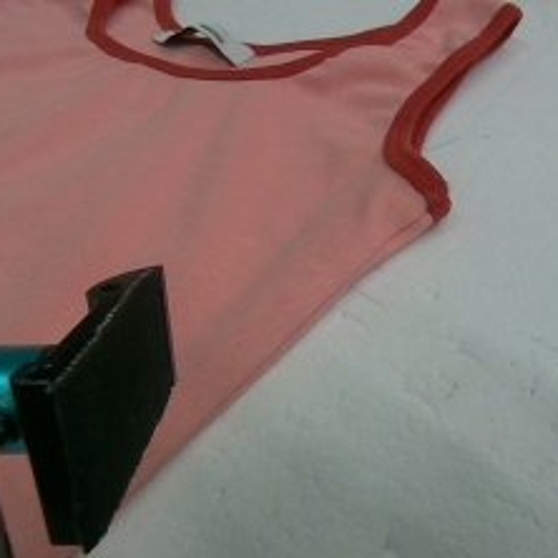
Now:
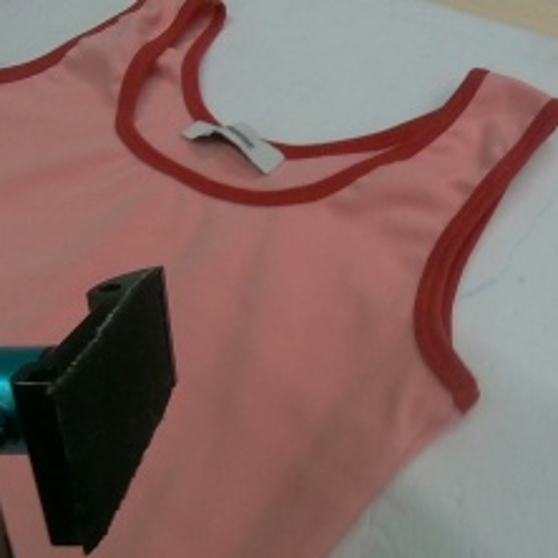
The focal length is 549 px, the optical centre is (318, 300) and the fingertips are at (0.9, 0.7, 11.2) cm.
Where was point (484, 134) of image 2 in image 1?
[446, 37]
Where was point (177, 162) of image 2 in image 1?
[146, 54]
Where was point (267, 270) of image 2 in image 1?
[236, 124]
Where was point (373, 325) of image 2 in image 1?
[343, 161]
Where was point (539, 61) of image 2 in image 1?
out of view
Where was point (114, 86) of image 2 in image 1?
[85, 6]
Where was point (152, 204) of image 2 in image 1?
[120, 85]
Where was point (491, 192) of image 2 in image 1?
[454, 69]
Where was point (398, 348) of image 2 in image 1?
[369, 174]
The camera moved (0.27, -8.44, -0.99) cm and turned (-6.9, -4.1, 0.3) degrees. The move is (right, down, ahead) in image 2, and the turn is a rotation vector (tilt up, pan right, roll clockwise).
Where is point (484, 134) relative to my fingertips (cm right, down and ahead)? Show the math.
Match in image 1: (446, 37)
Lens distortion: small
Without the rotation = (446, 37) rotated by (6.9, 4.1, -0.3) degrees = (497, -57)
Shift in y = -57 − 134 = -191 px
Pixels from centre = -57 − 300 = -357 px
Depth = (focal length × move down − pixels from centre × move ahead) / shift = (549 × (-8.44) − (-357) × (-0.99)) / (-191) = (-4633.56 − 353.43) / (-191) = -4986.99 / (-191) = 26.1 cm
Right of the camera ≈ 8.0 cm
Down from the camera ≈ -8.0 cm
Offset = (right, down, depth) − fingertips = (8.0, -8.0, 26.1) − (0.9, 0.7, 11.2) = (7.1, -8.7, 14.9) cm
Would closing now pinch that exact spot? no
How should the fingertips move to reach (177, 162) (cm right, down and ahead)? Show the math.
Match in image 1: (146, 54)
Lens distortion: small
Without the rotation = (146, 54) rotated by (6.9, 4.1, -0.3) degrees = (177, -23)
Shift in y = -23 − 162 = -185 px
Pixels from centre = -23 − 300 = -323 px
Depth = (focal length × move down − pixels from centre × move ahead) / shift = (549 × (-8.44) − (-323) × (-0.99)) / (-185) = (-4633.56 − 319.77) / (-185) = -4953.33 / (-185) = 26.8 cm
Right of the camera = (x − centre x) × depth / focal length = (177 − 318) × 26.8 / 549 = -6.9 cm
Down from the camera = (y − centre y) × depth / focal length = (162 − 300) × 26.8 / 549 = -6.7 cm
Offset = (right, down, depth) − fingertips = (-6.9, -6.7, 26.8) − (0.9, 0.7, 11.2) = (-7.8, -7.4, 15.6) cm
Would closing now pinch that exact spot? no
